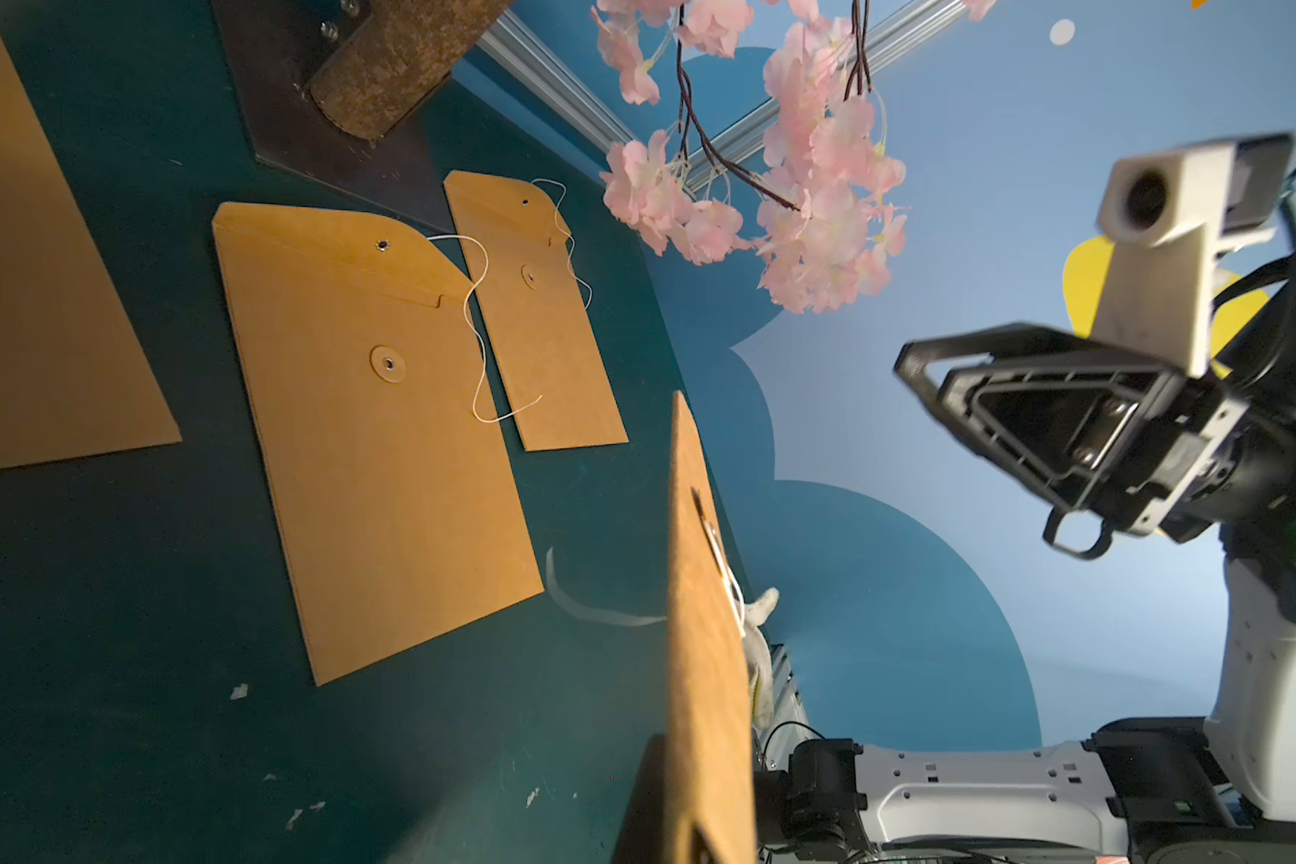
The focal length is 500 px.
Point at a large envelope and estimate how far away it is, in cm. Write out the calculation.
Location: (390, 471)
Endpoints: (261, 446), (473, 395)
Apparent span = sqrt((473 - 261)^2 + (446 - 395)^2) = 218 px
Real span: about 13.9 cm
Distance from the camera = focal length * real span / apparent span = 500 * 13.9 / 218 = 31.9 cm
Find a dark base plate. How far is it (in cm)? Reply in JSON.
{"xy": [271, 40], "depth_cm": 32.2}
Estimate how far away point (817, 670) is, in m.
0.807
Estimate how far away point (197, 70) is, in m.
0.279
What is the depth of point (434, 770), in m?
0.282
